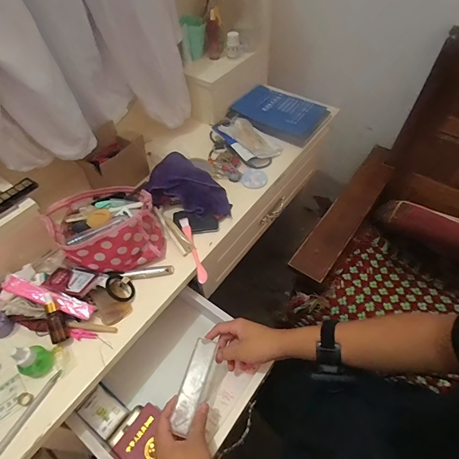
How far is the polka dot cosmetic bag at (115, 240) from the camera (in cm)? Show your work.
Endpoints: (47, 229), (162, 229)
Physical size ≈ 21.9 cm
Size in the image = 162 - 47 = 115 px
Focal length ≈ 320 px
Depth = focal length * physical size / size in the image = 320 * 21.9 / 115 = 60.9 cm
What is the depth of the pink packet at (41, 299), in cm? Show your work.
Endpoints: (4, 282), (92, 314)
Physical size ≈ 16.2 cm
Size in the image = sqrt((92 - 4)^2 + (314 - 282)^2) = 94 px
Depth = focal length * physical size / size in the image = 320 * 16.2 / 94 = 55.1 cm
